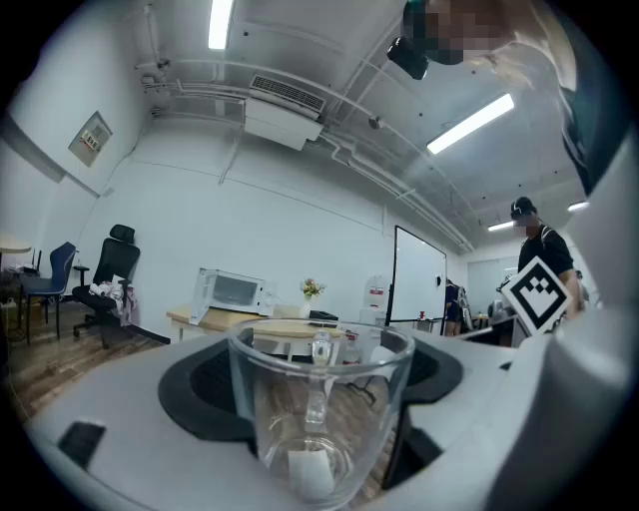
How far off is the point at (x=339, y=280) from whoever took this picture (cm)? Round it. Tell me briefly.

The depth of the point at (x=339, y=280) is 214 cm.

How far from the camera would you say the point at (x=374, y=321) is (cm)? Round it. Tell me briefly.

The scene depth at the point at (x=374, y=321) is 189 cm.

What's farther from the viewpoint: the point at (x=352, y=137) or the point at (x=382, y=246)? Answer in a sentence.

Between the point at (x=352, y=137) and the point at (x=382, y=246), the one lying at greater depth is the point at (x=382, y=246).

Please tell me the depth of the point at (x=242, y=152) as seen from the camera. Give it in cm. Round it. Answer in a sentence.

Relative to the camera, the point at (x=242, y=152) sits at a depth of 185 cm.

